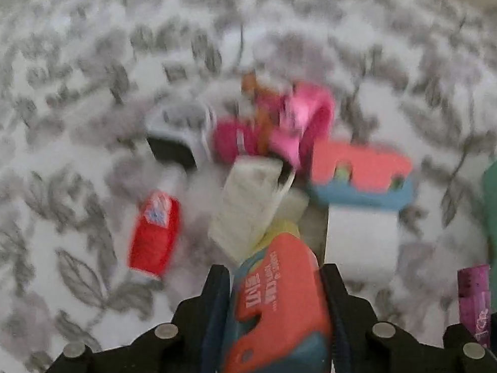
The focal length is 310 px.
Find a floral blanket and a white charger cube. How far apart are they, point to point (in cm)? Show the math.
Floral blanket: at (27, 167), depth: about 20.4 cm
White charger cube: at (362, 242), depth: about 16.5 cm
Offset across the image: about 26.4 cm
Depth offset = 20.4 - 16.5 = 3.9 cm
Total distance = sqrt(offset across the image^2 + depth offset^2) = sqrt(26.4^2 + 3.9^2) = 26.7 cm
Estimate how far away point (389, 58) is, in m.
0.237
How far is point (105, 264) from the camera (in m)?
0.178
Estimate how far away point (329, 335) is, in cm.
8.4
